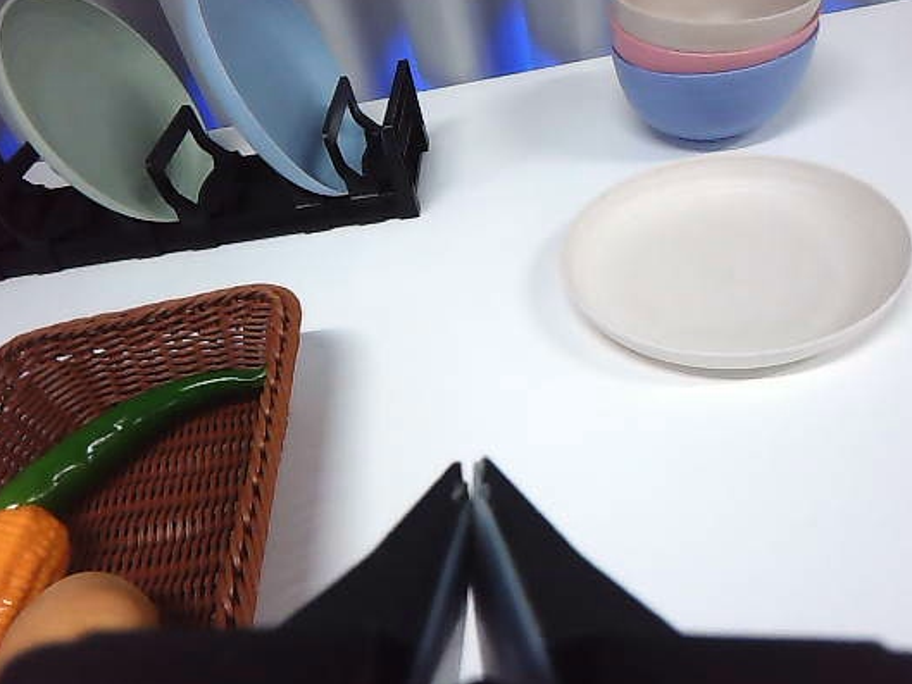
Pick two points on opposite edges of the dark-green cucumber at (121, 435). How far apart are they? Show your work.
Physical size ≈ 3.0 cm
Edge pixels: (105, 410), (134, 455)
Apparent size = √((134 − 105)² + (455 − 410)²) = 54 px
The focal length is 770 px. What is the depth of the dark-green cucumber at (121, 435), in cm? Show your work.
Depth = focal length × physical size / apparent size = 770 × 3.0 / 54 = 42.8 cm
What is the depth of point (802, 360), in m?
0.43
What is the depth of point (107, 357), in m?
0.47
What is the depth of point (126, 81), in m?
0.66
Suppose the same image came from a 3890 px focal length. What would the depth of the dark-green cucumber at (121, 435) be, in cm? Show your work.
Depth = focal length × physical size / apparent size = 3890 × 3.0 / 54 = 216.1 cm
